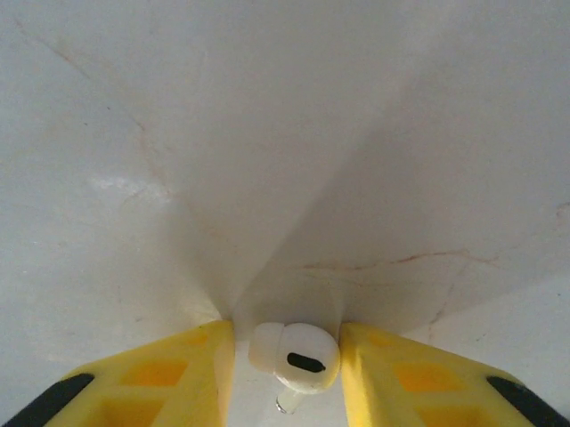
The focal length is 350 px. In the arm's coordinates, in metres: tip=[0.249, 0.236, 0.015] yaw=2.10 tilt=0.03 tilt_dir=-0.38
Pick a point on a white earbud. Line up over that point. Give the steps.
White earbud: pixel (299, 353)
Spot straight below the gripper: (288, 338)
Offset right in the picture ≈ 0.003 m
Offset up in the picture ≈ 0.005 m, ignoring height (the point only appears below the landing spot because of the viewpoint)
Picture right, in the arm's axes = (cos(yaw), sin(yaw)) = (cos(2.10), sin(2.10)) = (-0.505, 0.863)
Picture up, in the arm's axes = (-sin(yaw), cos(yaw)) = (-0.863, -0.505)
Move = offset right × picture right + offset up × picture up = 0.003 × (-0.505, 0.863) + 0.005 × (-0.863, -0.505) = (-0.006, 0.000) m
New position = tip + move = (0.249, 0.236) + (-0.006, 0.000) = (0.243, 0.236) m
Distance to move = √((-0.006)² + 0.000²) = 0.006 m
Already lined up (within 0.02 m)? 0.006 < 0.02, so yes
